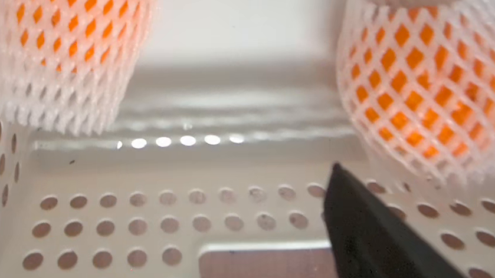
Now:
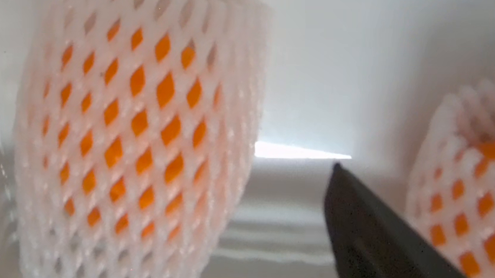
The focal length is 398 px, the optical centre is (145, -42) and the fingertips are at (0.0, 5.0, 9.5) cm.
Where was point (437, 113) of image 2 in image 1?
out of view
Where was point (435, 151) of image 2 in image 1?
[349, 20]
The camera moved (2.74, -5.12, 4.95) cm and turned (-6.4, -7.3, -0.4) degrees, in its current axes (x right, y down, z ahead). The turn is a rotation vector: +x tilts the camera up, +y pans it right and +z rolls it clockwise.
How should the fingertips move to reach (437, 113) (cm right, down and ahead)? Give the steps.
Same point in image 1: out of view, so can't triangulate
Depth by eye ~ 13.3 cm
Right of the camera ~ 9.8 cm
Down from the camera ~ 4.8 cm
From the fingertips = (right, down, depth) - fingertips = (9.8, 4.8, 13.3) - (0.0, 5.0, 9.5) = (9.8, -0.2, 3.8) cm
Between the fingers? no
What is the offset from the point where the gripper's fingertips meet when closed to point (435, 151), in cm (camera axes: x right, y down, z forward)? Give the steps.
Same point in image 1: (349, 20)
Lens distortion: small
With the camera's turn undone = (349, 20) rotated by (6.4, 7.3, 0.4) degrees = (415, -20)
Disparity in y = -20 - 151 = -171 px
Pixels from centre = -20 - (-42) = 22 px
Depth = (focal length * move down - pixels from centre * move ahead) / disparity = (398 * (-5.12) - 22 * 4.95) / (-171) = (-2037.76 - 108.9) / (-171) = -2146.66 / (-171) = 12.6 cm
Right of the camera ~ 9.2 cm
Down from the camera ~ 5.7 cm
From the fingertips = (right, down, depth) - fingertips = (9.2, 5.7, 12.6) - (0.0, 5.0, 9.5) = (9.2, 0.7, 3.1) cm
Between the fingers? no
